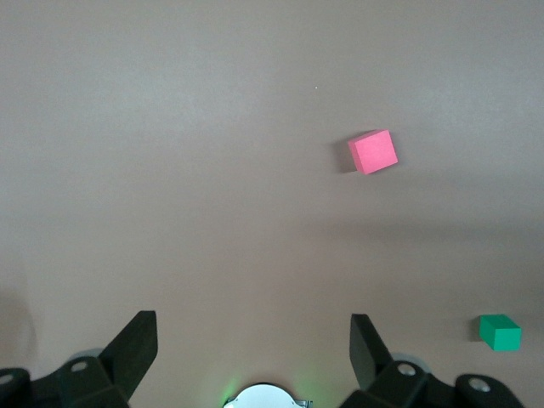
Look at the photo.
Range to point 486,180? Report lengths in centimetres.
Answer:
62.2cm.
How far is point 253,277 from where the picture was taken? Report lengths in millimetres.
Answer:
682mm.
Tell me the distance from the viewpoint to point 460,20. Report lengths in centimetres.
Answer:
56.2cm.
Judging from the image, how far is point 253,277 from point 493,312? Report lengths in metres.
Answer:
0.507m.
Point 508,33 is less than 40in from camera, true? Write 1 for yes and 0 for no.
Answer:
1
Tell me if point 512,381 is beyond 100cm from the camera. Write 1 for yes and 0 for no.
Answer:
0
